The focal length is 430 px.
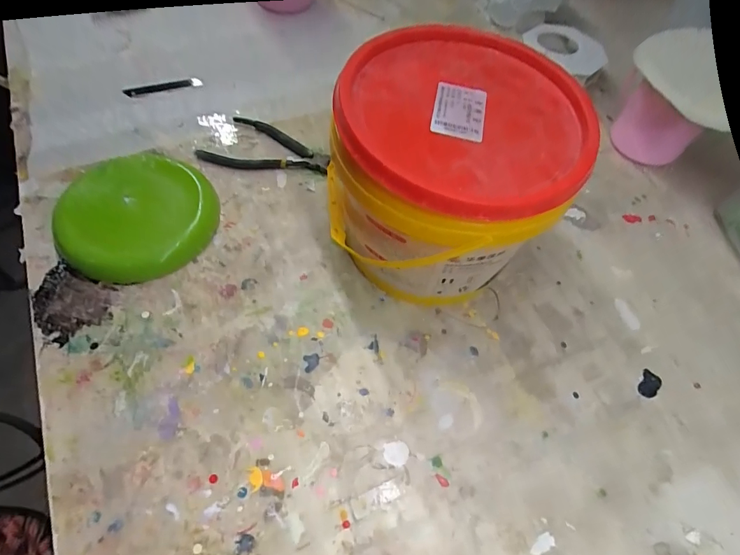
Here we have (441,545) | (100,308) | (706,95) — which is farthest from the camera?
(706,95)

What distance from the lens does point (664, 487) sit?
0.352 m

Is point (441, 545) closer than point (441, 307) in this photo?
Yes

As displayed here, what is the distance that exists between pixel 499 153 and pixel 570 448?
0.252 m

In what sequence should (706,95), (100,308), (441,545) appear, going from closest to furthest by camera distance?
1. (441,545)
2. (100,308)
3. (706,95)

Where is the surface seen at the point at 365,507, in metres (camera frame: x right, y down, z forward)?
(-0.003, 0.176, 0.327)

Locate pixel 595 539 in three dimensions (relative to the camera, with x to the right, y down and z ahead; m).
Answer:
(0.173, 0.201, 0.328)

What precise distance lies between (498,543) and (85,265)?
1.385 ft

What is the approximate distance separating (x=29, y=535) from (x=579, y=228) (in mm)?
683

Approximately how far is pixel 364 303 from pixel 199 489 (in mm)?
209

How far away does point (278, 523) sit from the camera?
31.7cm

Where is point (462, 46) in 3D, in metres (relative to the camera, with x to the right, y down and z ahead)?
(0.082, -0.206, 0.382)

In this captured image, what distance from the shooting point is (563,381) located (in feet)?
1.291

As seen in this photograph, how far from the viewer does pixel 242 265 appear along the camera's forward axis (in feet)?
1.387

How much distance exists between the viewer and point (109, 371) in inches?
14.21

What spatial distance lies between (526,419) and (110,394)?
350mm

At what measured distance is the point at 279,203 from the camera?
46.8cm

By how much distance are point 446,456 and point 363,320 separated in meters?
0.140

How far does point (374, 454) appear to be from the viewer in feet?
1.140

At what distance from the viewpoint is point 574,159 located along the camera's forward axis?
1.045ft

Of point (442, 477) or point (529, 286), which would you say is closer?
point (442, 477)

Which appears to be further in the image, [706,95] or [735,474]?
[706,95]

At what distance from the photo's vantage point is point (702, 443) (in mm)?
374
